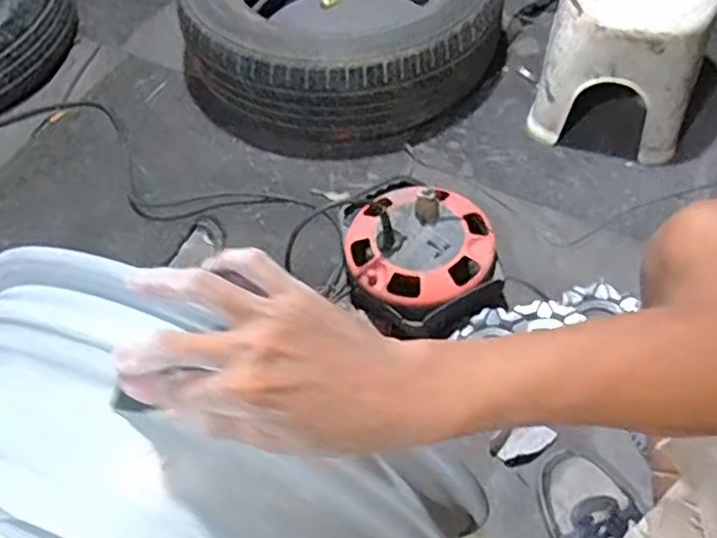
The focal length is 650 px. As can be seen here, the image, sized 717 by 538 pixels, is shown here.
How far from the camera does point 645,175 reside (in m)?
1.000

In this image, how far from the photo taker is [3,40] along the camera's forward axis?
1101mm

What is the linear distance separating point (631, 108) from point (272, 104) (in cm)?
53.6

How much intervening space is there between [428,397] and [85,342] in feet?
0.705

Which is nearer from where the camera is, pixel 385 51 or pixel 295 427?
pixel 295 427

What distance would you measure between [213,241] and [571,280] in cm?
52.4

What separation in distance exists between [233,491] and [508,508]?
467 mm

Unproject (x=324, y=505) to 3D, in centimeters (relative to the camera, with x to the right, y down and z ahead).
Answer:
(-2.0, 14.7, 40.3)

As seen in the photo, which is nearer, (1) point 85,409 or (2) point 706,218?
(1) point 85,409

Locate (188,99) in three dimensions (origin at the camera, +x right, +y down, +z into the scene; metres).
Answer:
(-0.285, -0.287, 1.162)

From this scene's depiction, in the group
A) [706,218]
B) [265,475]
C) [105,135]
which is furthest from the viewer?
[105,135]

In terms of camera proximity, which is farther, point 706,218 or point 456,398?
point 706,218

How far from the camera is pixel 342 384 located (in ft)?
1.123

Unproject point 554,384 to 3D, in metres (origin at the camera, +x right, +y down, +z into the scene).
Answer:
(0.103, 0.061, 0.334)

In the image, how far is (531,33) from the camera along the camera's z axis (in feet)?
3.726

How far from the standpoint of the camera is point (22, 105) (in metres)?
1.153

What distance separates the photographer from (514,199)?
990 millimetres

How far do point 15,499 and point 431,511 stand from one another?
256 mm

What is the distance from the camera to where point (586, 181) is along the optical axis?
0.998m

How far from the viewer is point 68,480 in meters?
0.382

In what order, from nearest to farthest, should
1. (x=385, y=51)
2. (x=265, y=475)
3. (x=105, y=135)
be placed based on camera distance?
(x=265, y=475)
(x=385, y=51)
(x=105, y=135)

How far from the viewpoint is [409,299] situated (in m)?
0.831

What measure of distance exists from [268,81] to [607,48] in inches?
19.02
